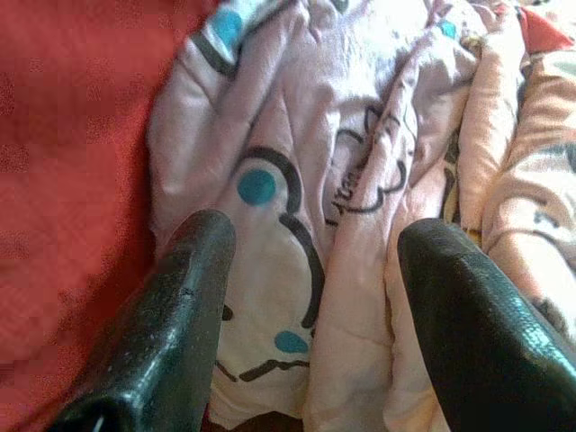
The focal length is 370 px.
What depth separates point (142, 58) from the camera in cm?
17.8

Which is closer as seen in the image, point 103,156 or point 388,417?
point 103,156

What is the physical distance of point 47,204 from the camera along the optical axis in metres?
0.163

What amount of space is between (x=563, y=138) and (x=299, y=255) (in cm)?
18.1

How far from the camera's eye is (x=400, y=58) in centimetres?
28.2

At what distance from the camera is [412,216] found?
0.233 metres

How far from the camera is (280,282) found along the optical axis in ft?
0.841

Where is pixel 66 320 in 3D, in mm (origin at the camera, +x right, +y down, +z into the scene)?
(-140, 66, 225)

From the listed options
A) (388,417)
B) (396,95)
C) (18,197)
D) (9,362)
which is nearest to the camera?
(18,197)

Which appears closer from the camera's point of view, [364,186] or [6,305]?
[6,305]

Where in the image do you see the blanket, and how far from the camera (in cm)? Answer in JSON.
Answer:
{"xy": [297, 163], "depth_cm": 24.1}

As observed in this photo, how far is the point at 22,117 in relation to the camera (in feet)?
0.411

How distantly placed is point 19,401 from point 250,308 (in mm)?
152

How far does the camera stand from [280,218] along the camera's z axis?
0.245 meters

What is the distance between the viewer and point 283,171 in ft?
0.793

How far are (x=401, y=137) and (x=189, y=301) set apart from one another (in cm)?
22.8

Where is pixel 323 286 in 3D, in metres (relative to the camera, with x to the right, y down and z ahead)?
(0.023, 0.049, 0.250)

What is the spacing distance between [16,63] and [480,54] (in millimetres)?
323
